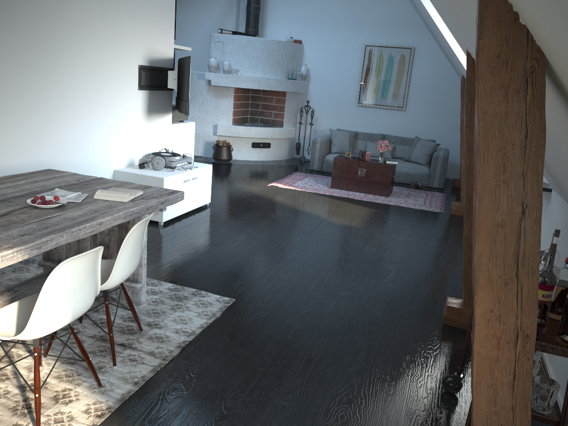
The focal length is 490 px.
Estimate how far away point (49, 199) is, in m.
2.698
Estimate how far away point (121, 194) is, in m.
3.012
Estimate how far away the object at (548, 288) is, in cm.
194.7
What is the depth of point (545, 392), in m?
1.871
